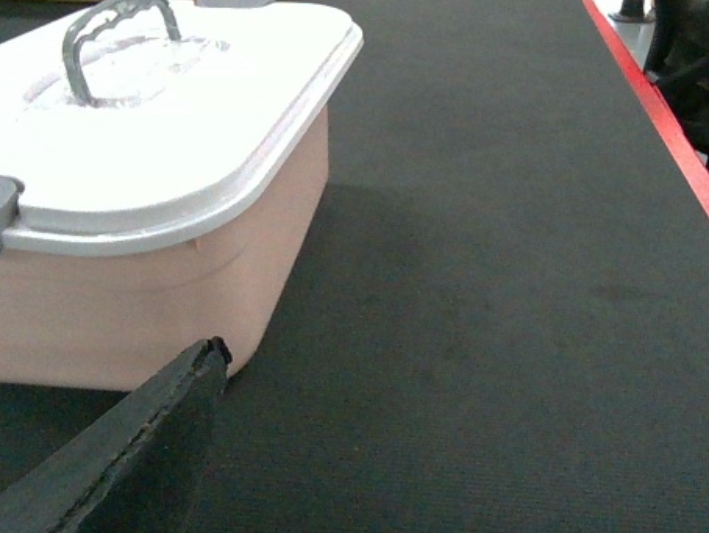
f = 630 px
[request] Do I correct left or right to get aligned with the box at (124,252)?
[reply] left
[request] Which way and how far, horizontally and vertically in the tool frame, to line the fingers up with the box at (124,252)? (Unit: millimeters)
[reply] 131mm to the left, 71mm down
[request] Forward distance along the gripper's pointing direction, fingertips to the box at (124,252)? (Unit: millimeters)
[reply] approx. 136mm
